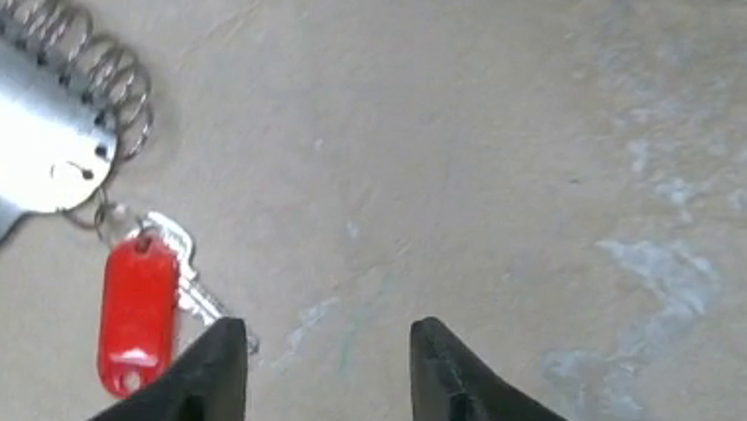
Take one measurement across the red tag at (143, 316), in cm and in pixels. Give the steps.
Real span ≈ 2.2 cm
Endpoints: (103, 313), (175, 319)
Span in the image = √((175 - 103)² + (319 - 313)²) = 72 px
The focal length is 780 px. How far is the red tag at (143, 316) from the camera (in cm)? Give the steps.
Distance = focal length × real span / span in the image = 780 × 2.2 / 72 = 23.8 cm
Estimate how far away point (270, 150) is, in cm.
23.3
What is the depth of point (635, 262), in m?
0.213
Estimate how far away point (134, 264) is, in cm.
23.0
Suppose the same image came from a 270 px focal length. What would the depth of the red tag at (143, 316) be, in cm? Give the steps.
Distance = focal length × real span / span in the image = 270 × 2.2 / 72 = 8.2 cm
